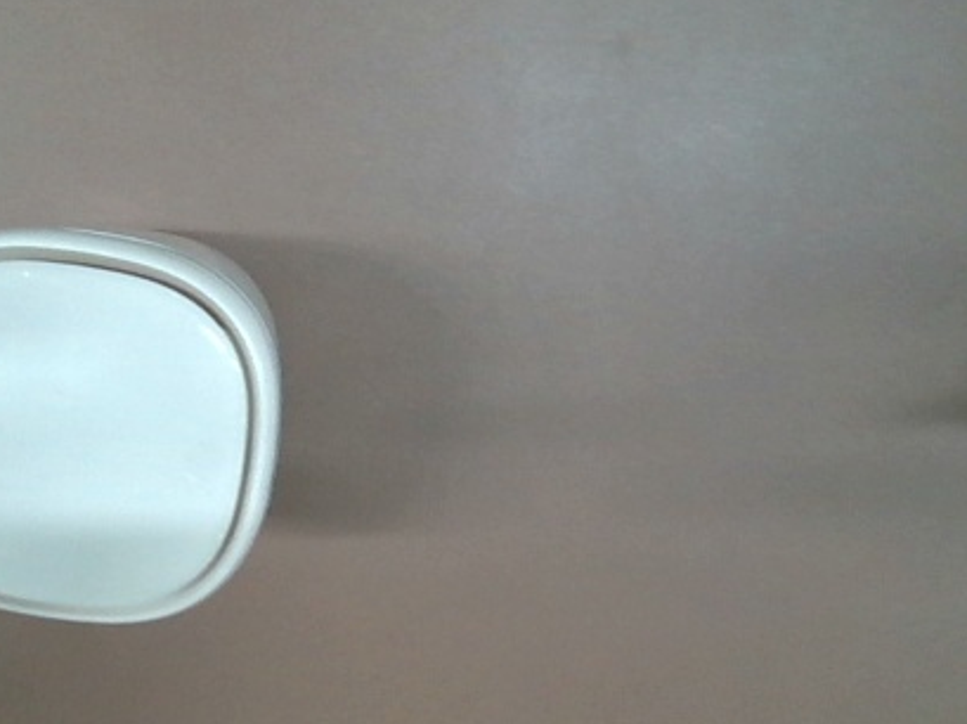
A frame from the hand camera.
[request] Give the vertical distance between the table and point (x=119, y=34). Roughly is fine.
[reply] roughly 0 cm
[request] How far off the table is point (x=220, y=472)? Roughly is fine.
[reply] roughly 14 cm
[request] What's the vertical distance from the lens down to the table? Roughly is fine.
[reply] roughly 43 cm
